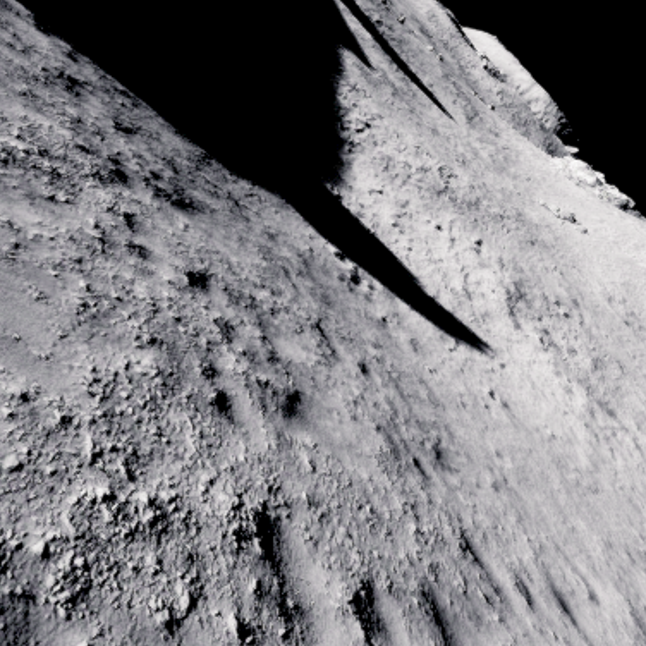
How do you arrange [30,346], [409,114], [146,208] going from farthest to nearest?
1. [409,114]
2. [146,208]
3. [30,346]

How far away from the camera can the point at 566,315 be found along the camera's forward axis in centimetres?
3166

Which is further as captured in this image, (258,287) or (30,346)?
(258,287)

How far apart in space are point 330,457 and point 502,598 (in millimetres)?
2821

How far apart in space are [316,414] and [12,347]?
12.6 ft

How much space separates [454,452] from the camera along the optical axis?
1015 centimetres

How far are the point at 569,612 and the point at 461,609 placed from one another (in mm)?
3490

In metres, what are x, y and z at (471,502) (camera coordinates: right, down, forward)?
(2.26, 2.80, 8.67)

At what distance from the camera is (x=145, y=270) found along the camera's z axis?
5.65m

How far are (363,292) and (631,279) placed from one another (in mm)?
44383

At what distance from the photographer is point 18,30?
27.9 ft

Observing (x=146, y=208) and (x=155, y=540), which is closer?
(x=155, y=540)

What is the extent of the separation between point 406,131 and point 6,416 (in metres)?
39.9

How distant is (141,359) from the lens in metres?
4.28

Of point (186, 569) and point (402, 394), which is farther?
point (402, 394)

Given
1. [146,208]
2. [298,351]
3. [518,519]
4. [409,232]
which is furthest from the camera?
[409,232]

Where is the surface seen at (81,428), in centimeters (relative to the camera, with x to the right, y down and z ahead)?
(-146, 64, 314)

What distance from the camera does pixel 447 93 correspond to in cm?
6904

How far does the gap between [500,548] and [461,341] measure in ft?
39.3

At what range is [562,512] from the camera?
12.3 metres

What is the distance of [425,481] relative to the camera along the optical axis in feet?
25.3

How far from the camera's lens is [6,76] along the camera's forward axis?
263 inches

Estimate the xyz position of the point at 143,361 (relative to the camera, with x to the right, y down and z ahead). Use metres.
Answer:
(-1.46, 0.32, 4.28)
